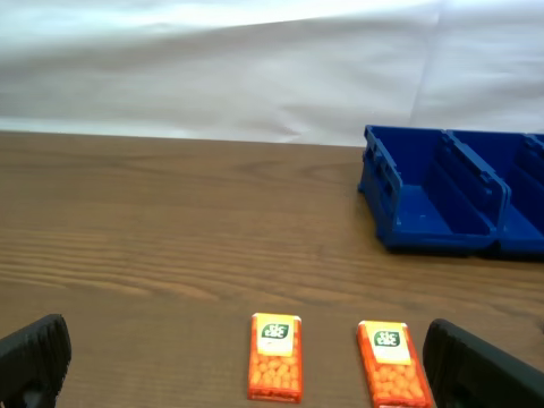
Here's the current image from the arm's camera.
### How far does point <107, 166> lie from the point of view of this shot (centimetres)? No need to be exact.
51

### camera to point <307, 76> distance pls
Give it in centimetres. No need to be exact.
53

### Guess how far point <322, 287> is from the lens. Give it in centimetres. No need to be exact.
34

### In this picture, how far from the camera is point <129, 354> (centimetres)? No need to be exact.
27

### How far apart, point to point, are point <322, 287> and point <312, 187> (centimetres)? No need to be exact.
18

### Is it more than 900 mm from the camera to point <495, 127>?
nope

